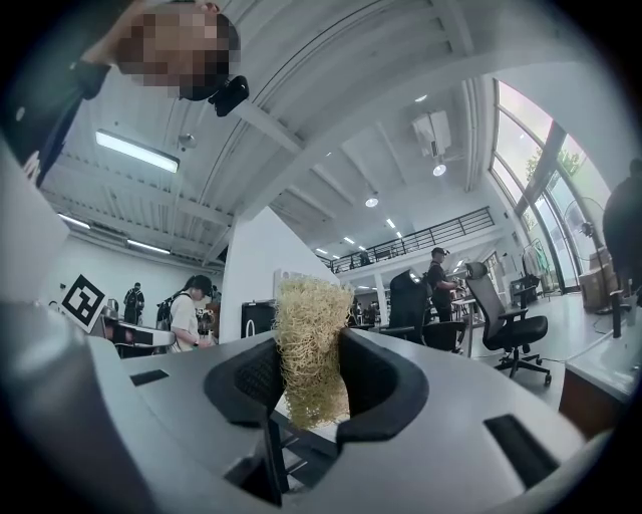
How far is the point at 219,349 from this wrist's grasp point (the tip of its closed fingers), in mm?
63

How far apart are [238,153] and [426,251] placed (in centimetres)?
594.0

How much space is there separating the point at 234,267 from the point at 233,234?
534 millimetres

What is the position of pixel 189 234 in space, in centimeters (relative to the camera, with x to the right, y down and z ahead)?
(-308.8, -45.2, 294.9)

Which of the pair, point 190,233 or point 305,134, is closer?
point 305,134

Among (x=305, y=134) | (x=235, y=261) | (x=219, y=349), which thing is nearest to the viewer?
(x=219, y=349)

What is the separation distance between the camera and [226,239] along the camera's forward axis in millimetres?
2856

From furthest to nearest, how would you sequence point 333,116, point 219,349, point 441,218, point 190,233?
1. point 441,218
2. point 190,233
3. point 333,116
4. point 219,349

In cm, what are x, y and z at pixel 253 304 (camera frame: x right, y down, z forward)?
(-83.9, 66.1, 180.5)

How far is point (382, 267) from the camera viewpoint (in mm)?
5708

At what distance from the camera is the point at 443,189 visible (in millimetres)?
4428

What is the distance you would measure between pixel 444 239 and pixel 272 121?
5.905 m

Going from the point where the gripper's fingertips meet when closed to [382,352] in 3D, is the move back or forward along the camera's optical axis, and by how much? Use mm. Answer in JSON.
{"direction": "back", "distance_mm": 44}

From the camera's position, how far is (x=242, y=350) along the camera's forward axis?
0.064 metres

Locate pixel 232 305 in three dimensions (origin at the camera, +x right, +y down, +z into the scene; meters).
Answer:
(-1.175, 0.714, 1.839)

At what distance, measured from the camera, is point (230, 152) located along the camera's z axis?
4.745 ft

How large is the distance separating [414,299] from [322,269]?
376.7 centimetres

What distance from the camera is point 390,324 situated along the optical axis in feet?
4.197

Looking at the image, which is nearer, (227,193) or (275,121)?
(275,121)

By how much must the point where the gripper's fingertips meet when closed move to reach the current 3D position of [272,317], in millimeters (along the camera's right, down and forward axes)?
(-551, 727, 1600)

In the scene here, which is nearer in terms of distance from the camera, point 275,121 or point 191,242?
point 275,121

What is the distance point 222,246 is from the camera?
3128mm

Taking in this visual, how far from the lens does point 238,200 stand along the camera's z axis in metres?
2.237

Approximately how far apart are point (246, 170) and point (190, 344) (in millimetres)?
2037

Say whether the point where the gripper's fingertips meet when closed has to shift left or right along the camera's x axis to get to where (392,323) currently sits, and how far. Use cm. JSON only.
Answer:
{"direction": "right", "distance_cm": 70.4}

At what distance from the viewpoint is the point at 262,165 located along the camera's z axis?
1.699 m

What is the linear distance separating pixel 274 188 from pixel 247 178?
0.505 m
